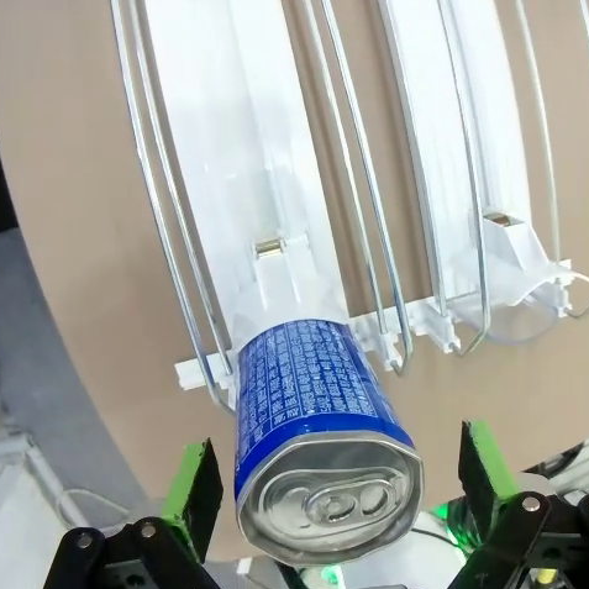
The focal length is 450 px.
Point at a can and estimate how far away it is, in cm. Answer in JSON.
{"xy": [329, 472], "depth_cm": 10.7}
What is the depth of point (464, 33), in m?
0.201
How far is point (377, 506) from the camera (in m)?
0.114
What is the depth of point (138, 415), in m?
0.250
